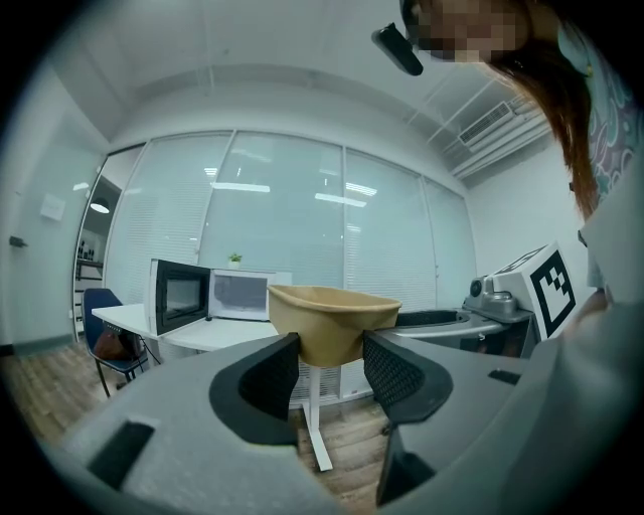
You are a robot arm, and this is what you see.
Q1. Check whether the distance from the camera to the microwave at 205,295 exceeds 100 centimetres.
[1] Yes
[2] No
A1. 2

Q2. Depth to the point at 440,293, please.
[1] 140.1 centimetres
[2] 293.6 centimetres
[3] 202.8 centimetres
[4] 425.0 centimetres
A2. 1

Q3. How far are the point at 259,360 and the microwave at 205,295 from each other?
[1] 158.7 centimetres
[2] 75.6 centimetres
[3] 36.1 centimetres
[4] 332.8 centimetres
A3. 2

Q4. Between the point at 196,254 and the point at 237,307, which is nearer the lens?
[1] the point at 237,307
[2] the point at 196,254
A4. 1

Q5. 10 centimetres: is the point at 259,360 farther than that from the camera?
[1] Yes
[2] No
A5. 2

